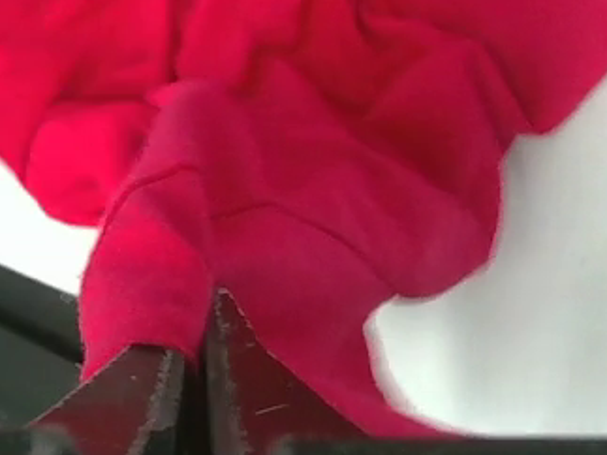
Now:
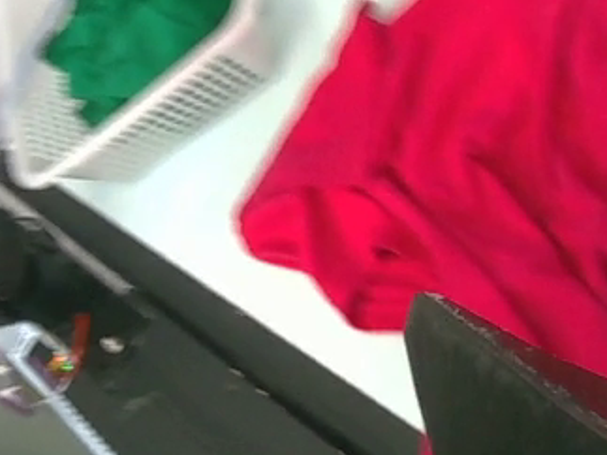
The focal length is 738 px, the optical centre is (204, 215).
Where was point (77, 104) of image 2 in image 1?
out of view
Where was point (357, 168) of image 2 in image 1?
[143, 92]
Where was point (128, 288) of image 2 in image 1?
out of view
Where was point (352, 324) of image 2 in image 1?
hidden
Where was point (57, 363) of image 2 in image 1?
out of view
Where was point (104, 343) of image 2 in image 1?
out of view
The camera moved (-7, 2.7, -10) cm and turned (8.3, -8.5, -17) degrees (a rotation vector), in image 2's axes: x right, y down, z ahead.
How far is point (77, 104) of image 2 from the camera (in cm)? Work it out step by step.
In image 1: out of view, so can't triangulate
Estimated depth ≈ 74.5 cm
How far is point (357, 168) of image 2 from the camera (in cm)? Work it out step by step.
In image 1: (143, 92)
Lens distortion: small
Without the rotation = (143, 92) rotated by (-8.3, 8.5, 17) degrees = (274, 202)
Disparity in x = 274 − 357 = -83 px
Pixels from centre = 274 − 204 = 70 px
Depth = (focal length × move right − pixels from centre × move ahead) / disparity = (738 × (-7) − 70 × (-10)) / (-83) = (-5166 − (-700)) / (-83) = -4466 / (-83) = 53.8 cm
